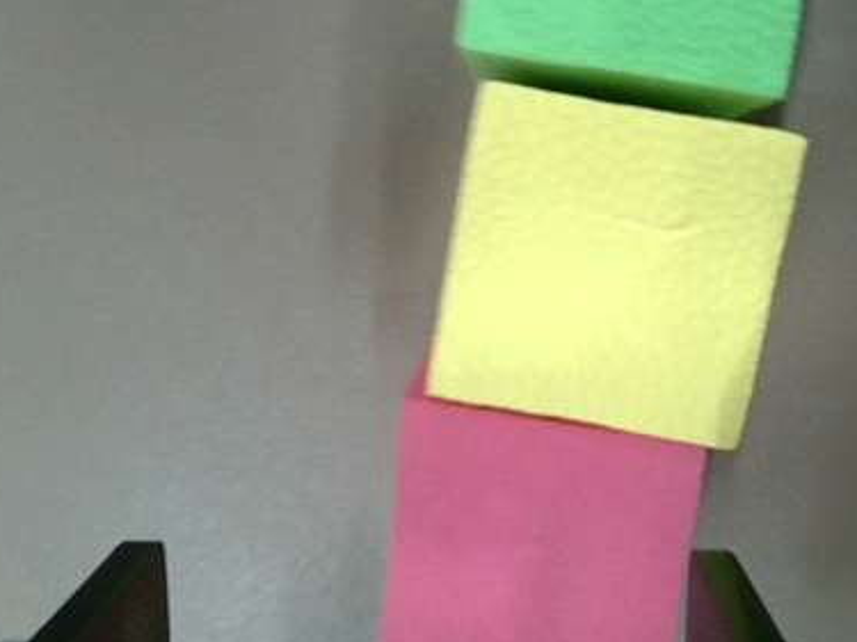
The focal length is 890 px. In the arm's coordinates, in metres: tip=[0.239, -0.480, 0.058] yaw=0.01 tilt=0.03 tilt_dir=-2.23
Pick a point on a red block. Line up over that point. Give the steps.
Red block: pixel (540, 551)
Where the gripper would land: (432, 577)
Error right in the picture ≈ 0.021 m
Error up in the picture ≈ 0.005 m
Picture right, in the arm's axes = (cos(yaw), sin(yaw)) = (cos(0.01), sin(0.01)) = (1.000, 0.010)
Picture up, in the arm's axes = (-sin(yaw), cos(yaw)) = (-0.010, 1.000)
Move = error right * picture right + error up * picture up = 0.021 * (1.000, 0.010) + 0.005 * (-0.010, 1.000) = (0.021, 0.005) m
Goal = tip + move = (0.239, -0.480) + (0.021, 0.005) = (0.260, -0.475) m
Length of the move = sqrt(0.021^2 + 0.005^2) = 0.022 m
Lined up before moving (within 0.02 m)? 0.022 >= 0.02, so no
